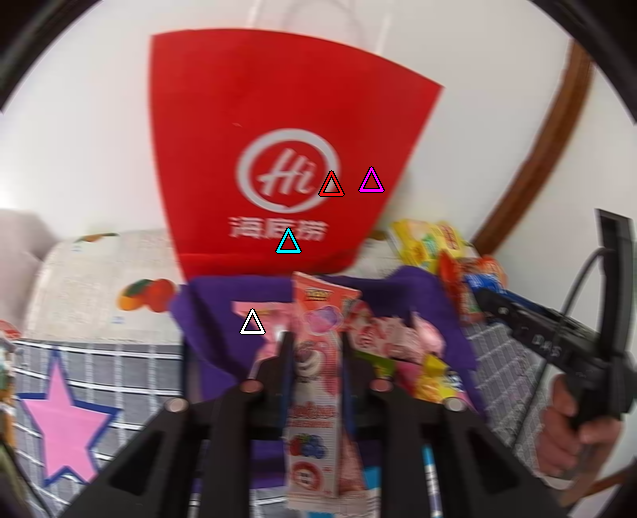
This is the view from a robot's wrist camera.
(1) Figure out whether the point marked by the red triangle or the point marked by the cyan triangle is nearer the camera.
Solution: Going with the point marked by the red triangle.
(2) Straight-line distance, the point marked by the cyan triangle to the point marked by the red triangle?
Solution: Looks like 80 mm.
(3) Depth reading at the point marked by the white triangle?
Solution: About 206 mm from the camera.
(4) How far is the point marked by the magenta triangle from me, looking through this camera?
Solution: It's 213 mm away.
